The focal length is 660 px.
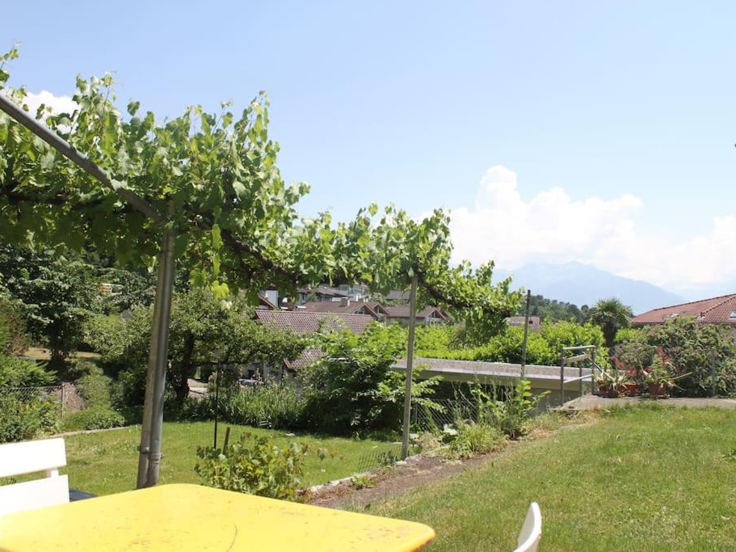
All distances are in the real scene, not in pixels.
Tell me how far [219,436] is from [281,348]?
18.9 feet

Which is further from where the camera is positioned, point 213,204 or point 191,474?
point 191,474

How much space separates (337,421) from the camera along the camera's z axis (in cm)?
1551

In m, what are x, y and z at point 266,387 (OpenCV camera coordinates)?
(-2.89, 3.16, 18.69)

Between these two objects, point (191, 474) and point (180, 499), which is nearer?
point (180, 499)

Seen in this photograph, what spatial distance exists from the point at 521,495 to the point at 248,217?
3.80 meters

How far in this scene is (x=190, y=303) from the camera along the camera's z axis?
19997 millimetres

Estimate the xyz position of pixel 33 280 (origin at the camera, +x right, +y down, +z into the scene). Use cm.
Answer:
(-1397, 17, 2738)

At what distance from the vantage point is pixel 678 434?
28.1ft

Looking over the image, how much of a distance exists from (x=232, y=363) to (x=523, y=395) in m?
10.2

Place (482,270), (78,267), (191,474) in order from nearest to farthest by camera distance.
1. (482,270)
2. (191,474)
3. (78,267)

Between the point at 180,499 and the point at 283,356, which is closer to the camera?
the point at 180,499

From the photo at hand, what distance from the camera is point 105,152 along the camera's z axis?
3.99m

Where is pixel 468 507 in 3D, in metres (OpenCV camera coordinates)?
(0.88, 2.04, 5.84)

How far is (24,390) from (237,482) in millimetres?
11076

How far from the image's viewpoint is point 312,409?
53.6ft

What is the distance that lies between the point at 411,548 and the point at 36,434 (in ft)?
46.3

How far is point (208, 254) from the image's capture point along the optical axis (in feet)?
16.2

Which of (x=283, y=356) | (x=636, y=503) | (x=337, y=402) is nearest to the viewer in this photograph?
(x=636, y=503)

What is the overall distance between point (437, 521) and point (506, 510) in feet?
2.17

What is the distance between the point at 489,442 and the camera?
968cm

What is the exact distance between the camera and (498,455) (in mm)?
9028

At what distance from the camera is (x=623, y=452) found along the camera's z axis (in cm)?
765
